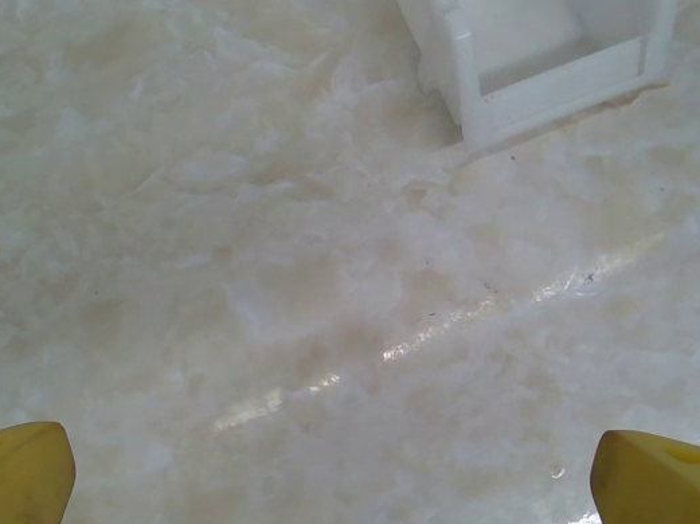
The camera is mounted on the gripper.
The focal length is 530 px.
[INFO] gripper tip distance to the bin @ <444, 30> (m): 0.23
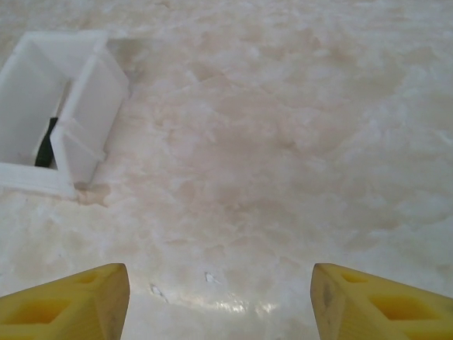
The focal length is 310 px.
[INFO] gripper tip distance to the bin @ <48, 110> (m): 0.39
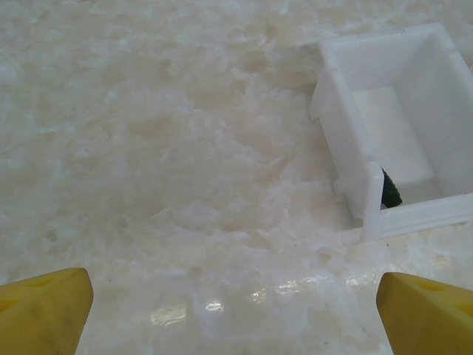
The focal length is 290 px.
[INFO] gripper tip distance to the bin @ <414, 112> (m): 0.32
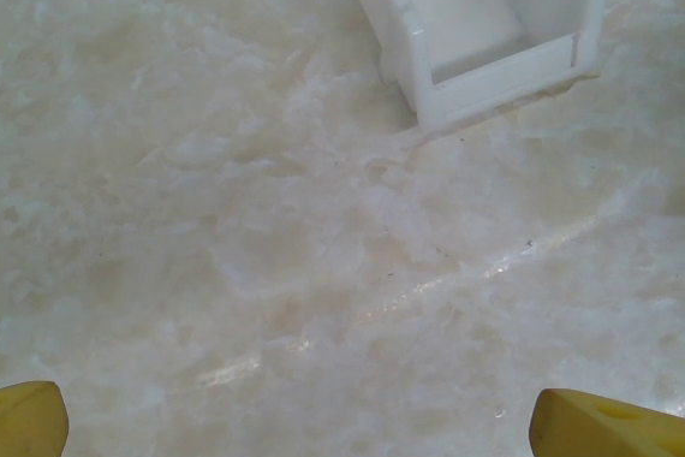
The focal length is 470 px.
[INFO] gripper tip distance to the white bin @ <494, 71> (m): 0.27
